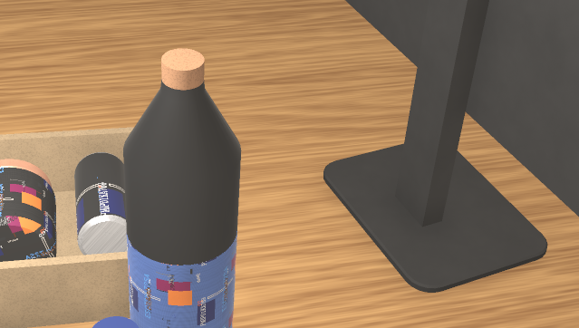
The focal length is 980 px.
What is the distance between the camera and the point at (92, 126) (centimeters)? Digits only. 114.4
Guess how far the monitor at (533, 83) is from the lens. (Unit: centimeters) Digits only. 84.9
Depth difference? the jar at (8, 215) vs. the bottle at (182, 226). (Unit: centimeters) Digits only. 15.3
